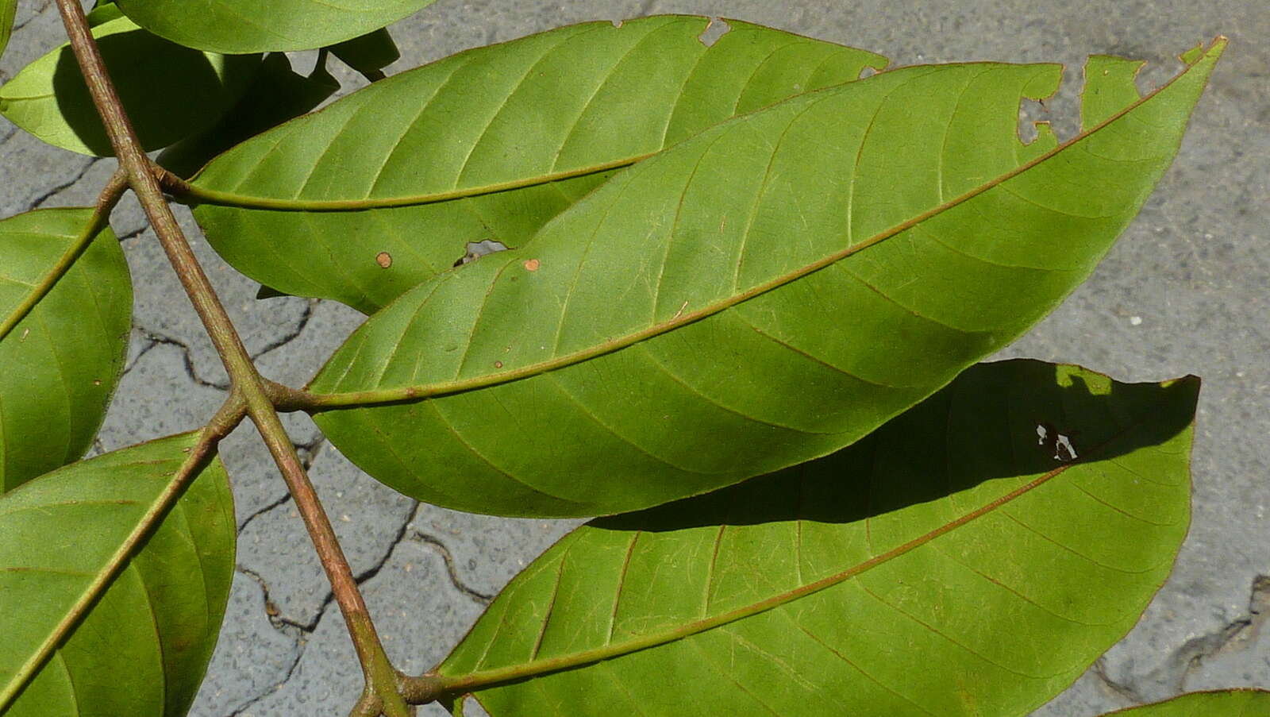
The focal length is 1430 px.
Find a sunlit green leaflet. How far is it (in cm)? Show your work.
Position in the image: (748, 295)
Endpoints: (348, 454), (1218, 54)
Size in the image = √((1218 - 348)² + (454 - 54)²) = 958 px
Physical size ≈ 15.7 cm
Depth = focal length · physical size / size in the image = 1430 · 15.7 / 958 = 23.4 cm
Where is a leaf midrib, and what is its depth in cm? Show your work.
Position in the image: (715, 306)
Endpoints: (309, 407), (1223, 44)
Size in the image = √((1223 - 309)² + (407 - 44)²) = 983 px
Physical size ≈ 17.1 cm
Depth = focal length · physical size / size in the image = 1430 · 17.1 / 983 = 24.9 cm
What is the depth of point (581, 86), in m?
0.27
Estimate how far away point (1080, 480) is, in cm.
24.7
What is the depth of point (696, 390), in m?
0.24
